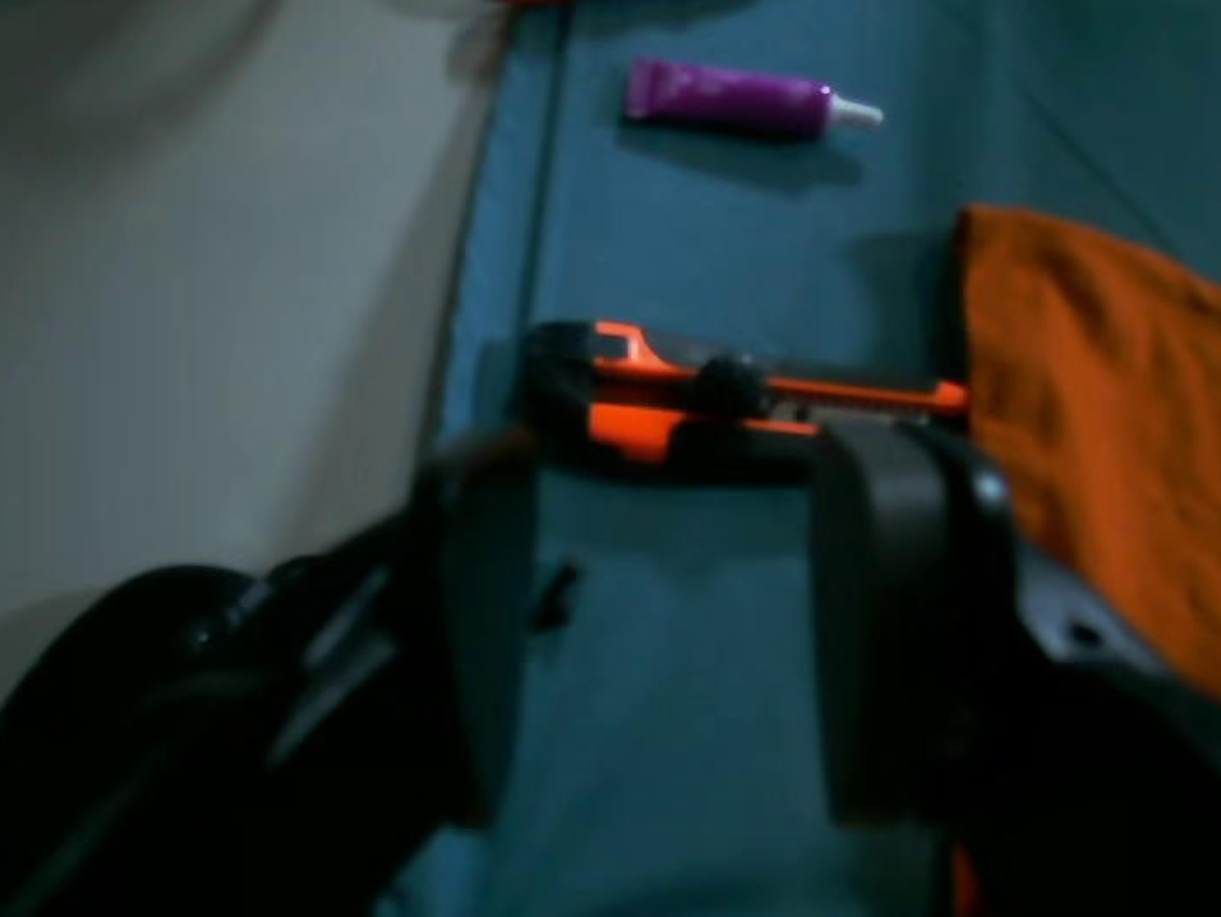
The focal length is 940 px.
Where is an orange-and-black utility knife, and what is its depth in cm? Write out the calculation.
Position in the image: (675, 403)
Endpoints: (726, 479), (749, 353)
Apparent size = sqrt((749 - 726)**2 + (479 - 353)**2) = 128 px
Real size ~ 3.7 cm
Depth = focal length * real size / apparent size = 940 * 3.7 / 128 = 27.2 cm
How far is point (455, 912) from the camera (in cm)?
24.0
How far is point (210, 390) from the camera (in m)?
0.277
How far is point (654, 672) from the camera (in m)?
0.268
